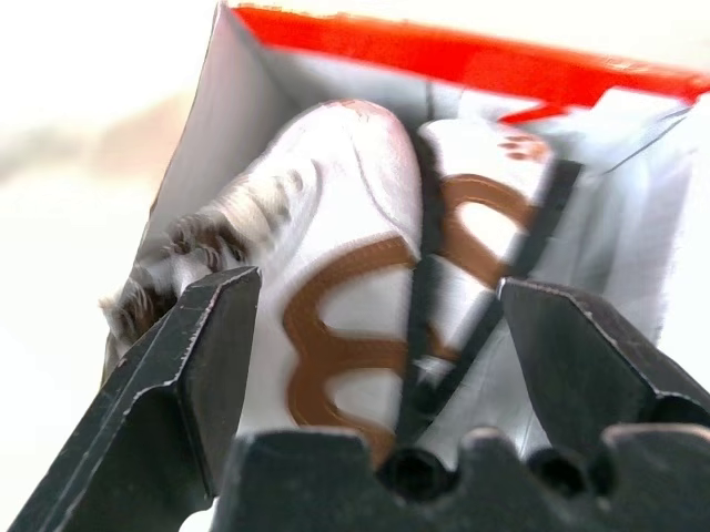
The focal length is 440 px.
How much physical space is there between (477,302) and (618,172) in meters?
0.08

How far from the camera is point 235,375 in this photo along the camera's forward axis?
0.264 feet

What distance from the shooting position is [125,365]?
62 millimetres

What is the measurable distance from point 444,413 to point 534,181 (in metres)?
0.07

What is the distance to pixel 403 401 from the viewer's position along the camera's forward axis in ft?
0.38

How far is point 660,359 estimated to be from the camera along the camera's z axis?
0.06 meters

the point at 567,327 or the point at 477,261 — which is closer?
the point at 567,327

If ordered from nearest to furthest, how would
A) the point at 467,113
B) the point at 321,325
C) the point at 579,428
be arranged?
1. the point at 579,428
2. the point at 321,325
3. the point at 467,113

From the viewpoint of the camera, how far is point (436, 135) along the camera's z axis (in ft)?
0.47

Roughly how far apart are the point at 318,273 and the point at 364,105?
0.193ft

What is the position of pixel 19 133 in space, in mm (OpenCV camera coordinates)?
(-191, -75, 249)

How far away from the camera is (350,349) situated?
0.386 feet

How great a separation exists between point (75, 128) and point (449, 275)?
232mm

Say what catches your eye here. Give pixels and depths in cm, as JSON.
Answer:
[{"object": "shoe", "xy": [355, 278], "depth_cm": 11.9}]

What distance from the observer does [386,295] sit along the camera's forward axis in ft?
0.39

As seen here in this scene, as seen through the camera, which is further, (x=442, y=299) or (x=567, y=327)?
(x=442, y=299)

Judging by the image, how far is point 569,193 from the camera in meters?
0.13

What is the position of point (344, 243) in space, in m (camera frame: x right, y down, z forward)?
(-0.002, -0.006, 0.119)
